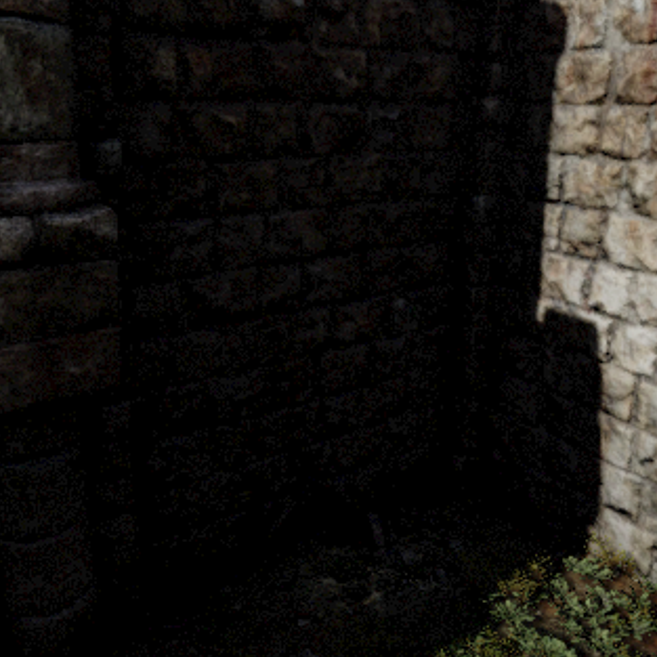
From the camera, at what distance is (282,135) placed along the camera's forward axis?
5.82 m

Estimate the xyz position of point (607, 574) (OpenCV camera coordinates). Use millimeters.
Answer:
(2703, 2341, 6408)

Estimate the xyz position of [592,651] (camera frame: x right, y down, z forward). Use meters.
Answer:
(2.15, 2.59, 5.41)

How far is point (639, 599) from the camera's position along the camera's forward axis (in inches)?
237

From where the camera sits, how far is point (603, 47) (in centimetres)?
569

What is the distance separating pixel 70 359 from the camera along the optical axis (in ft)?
15.1

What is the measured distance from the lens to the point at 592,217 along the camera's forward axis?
6.04 metres

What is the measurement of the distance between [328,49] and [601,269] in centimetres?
319

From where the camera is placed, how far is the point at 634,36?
5.42 meters

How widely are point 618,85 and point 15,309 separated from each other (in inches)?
200

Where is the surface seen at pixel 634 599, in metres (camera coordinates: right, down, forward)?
(2.76, 2.41, 5.97)

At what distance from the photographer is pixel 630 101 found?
18.2ft

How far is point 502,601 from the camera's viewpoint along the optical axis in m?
6.08

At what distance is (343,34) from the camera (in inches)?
231

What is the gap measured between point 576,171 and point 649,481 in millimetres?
2947

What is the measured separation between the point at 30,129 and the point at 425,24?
3.83m
